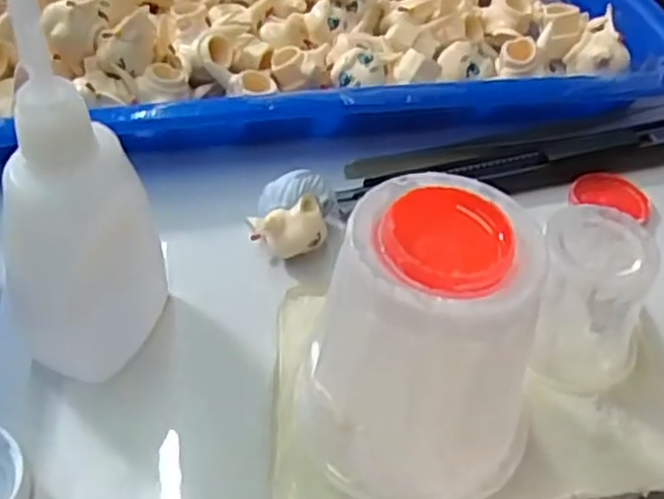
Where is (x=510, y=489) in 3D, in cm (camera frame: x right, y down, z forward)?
(4.1, 5.6, 17.9)

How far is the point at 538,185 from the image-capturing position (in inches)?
10.47

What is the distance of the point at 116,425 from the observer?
195 mm

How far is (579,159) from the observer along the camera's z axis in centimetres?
26.8

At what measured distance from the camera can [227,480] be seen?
187mm

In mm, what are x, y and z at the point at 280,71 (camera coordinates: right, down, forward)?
(-19, -66, 271)

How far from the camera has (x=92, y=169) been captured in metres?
0.17

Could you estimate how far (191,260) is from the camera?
0.24m

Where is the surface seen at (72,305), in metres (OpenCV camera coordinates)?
(-0.064, 0.014, 0.181)

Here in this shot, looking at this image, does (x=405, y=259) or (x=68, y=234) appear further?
(x=68, y=234)

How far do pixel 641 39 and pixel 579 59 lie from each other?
0.04 m

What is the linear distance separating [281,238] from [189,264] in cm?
3.3

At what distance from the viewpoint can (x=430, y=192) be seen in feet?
0.51

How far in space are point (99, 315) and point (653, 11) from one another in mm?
253

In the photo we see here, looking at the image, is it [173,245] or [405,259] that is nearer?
[405,259]

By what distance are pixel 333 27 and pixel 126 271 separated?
0.15 m

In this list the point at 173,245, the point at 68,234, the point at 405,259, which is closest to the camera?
the point at 405,259

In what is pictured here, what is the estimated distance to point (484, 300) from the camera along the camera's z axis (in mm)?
141

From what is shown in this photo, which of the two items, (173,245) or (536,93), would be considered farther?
(536,93)

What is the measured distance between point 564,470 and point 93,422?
0.388ft

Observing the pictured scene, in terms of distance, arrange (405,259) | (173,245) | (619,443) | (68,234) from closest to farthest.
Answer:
1. (405,259)
2. (68,234)
3. (619,443)
4. (173,245)

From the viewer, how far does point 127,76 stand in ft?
0.84
